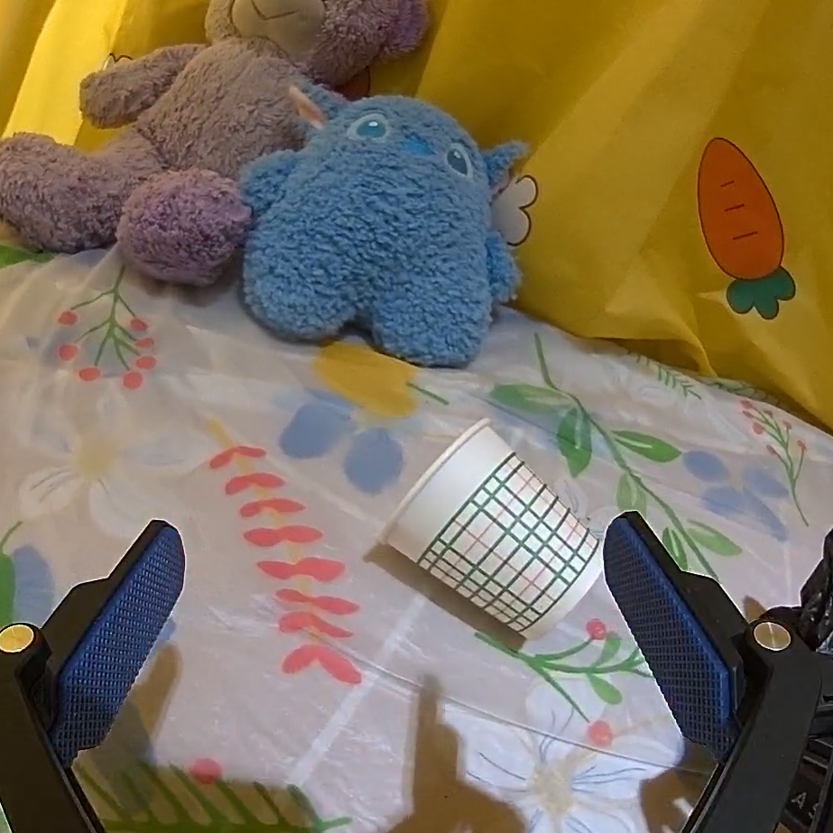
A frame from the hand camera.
With the gripper opened to 9.8 cm, will the paper cup fit between the fingers? Write 1 for yes and 0 for no.
1
Need the closer of the purple teddy and the paper cup to the camera.
The paper cup
What is the distance between the camera and the blue plush? (Unit: cm)
32.7 cm
